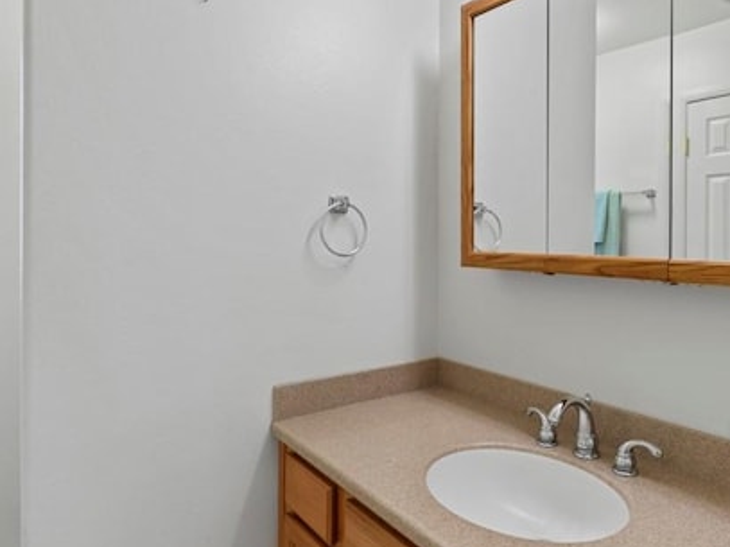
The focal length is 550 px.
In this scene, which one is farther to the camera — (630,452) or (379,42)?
(379,42)

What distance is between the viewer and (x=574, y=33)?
129cm

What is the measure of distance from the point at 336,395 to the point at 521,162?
0.86 m

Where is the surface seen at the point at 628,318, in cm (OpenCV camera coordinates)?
(62, 11, 123)

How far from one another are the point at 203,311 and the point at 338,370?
430 millimetres

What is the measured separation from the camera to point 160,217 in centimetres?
141

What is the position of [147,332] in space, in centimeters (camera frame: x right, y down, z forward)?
(-51, 14, 142)

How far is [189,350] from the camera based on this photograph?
4.81ft

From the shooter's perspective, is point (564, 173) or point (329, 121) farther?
point (329, 121)

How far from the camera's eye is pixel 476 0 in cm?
153

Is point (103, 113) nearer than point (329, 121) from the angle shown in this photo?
Yes

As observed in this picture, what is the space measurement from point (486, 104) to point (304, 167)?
562mm

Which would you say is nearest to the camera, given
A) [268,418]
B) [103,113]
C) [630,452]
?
[630,452]

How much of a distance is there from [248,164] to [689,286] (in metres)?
1.12

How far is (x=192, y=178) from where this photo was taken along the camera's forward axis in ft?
4.72

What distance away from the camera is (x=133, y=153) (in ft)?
4.51

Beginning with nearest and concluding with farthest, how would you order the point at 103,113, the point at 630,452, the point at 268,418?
the point at 630,452 < the point at 103,113 < the point at 268,418

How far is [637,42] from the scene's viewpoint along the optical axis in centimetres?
111

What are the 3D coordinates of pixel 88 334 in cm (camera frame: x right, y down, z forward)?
(-61, 13, 136)

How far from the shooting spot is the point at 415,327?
5.96ft

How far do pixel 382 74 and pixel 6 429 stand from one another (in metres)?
1.83

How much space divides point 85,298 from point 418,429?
2.78 ft

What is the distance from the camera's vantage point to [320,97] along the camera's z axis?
1.58 metres
